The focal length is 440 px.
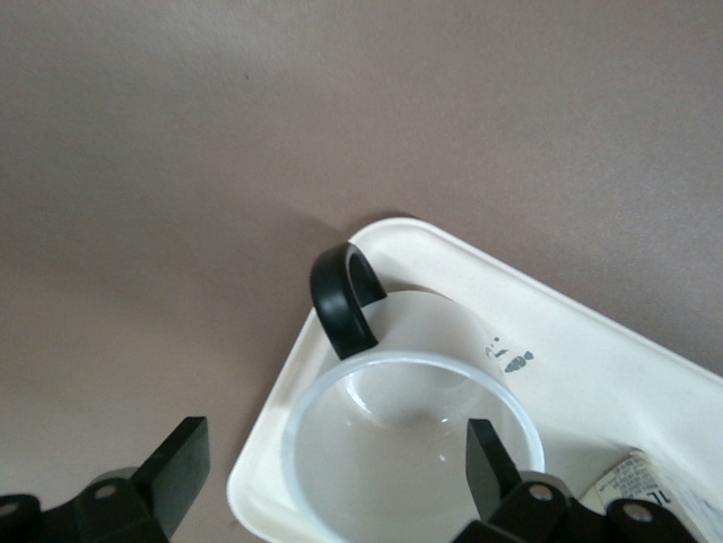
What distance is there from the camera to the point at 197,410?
26.1cm

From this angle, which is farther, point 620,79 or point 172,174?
point 172,174

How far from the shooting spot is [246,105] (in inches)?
8.34

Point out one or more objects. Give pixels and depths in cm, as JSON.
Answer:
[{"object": "cup", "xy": [407, 436], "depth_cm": 23.4}]

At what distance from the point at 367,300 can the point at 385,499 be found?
0.296 feet

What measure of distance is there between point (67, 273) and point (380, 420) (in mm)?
194

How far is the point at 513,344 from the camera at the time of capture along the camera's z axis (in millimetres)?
226

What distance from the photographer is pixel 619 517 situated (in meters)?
0.09

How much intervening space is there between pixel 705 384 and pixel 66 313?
35.2cm

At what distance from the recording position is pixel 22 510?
96 millimetres

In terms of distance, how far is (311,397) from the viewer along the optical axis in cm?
14.8

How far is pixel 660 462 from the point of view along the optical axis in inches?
9.29

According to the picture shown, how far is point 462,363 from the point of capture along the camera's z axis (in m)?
0.15

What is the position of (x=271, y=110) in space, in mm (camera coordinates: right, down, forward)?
(-45, -80, 211)

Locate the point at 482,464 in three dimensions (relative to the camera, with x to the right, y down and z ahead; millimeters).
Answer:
(35, 55, 128)

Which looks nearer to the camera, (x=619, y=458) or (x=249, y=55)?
(x=249, y=55)

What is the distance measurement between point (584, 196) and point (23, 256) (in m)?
0.30

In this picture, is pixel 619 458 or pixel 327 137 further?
pixel 619 458
